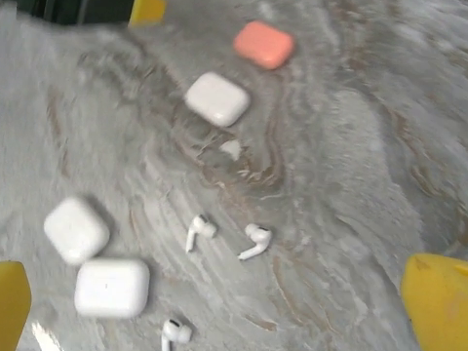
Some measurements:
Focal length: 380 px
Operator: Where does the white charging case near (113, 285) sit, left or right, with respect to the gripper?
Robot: left
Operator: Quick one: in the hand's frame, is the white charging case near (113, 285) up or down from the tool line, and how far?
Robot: down by 0.165 m
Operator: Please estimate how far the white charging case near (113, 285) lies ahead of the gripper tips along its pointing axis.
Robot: 0.144 m
